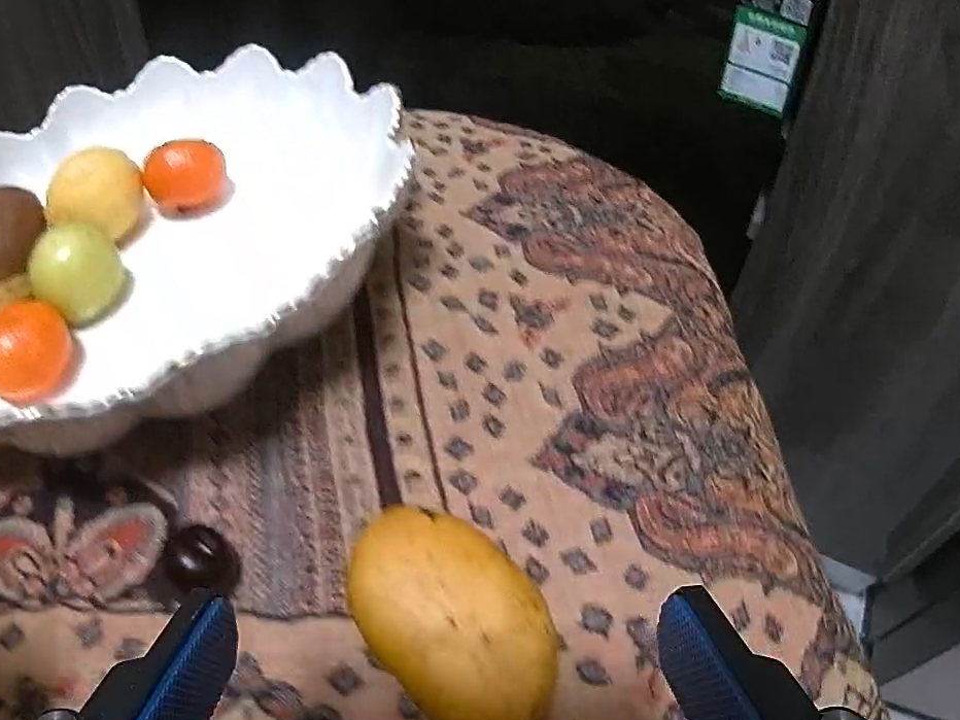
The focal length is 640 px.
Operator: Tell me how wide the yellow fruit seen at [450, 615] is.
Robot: About 46 mm
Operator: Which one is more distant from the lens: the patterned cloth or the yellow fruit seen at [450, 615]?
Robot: The patterned cloth
